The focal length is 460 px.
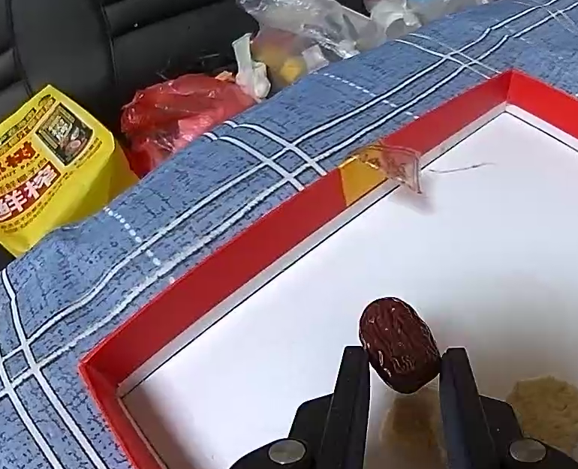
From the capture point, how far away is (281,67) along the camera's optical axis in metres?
0.769

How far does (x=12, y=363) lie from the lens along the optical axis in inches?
6.42

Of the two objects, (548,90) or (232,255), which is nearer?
(232,255)

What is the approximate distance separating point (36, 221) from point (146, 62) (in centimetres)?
44.2

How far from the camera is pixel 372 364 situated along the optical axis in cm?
11.8

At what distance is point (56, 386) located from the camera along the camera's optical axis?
15.8cm

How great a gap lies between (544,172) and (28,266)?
0.266m

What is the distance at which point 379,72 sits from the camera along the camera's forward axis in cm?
28.0

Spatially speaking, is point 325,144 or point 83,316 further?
point 325,144

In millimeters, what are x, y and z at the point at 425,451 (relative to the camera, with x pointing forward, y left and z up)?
(133, -41, -70)

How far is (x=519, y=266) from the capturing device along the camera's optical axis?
17.5 centimetres

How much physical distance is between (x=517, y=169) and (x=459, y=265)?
0.242 feet

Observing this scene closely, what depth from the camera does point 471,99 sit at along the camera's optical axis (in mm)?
223

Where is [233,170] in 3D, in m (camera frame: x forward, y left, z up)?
(0.220, 0.027, 0.030)

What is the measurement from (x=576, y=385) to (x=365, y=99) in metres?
0.190

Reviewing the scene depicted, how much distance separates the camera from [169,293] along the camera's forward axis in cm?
15.7

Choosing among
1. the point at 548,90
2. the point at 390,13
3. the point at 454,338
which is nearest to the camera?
the point at 454,338

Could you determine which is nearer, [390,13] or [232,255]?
[232,255]

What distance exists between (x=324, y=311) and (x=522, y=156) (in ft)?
0.450

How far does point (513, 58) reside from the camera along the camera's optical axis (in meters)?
0.285

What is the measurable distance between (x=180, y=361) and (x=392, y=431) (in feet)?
0.269

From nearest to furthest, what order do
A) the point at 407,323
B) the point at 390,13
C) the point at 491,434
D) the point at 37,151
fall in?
the point at 491,434, the point at 407,323, the point at 37,151, the point at 390,13

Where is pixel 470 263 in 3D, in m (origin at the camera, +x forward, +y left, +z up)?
(0.180, -0.074, -0.012)
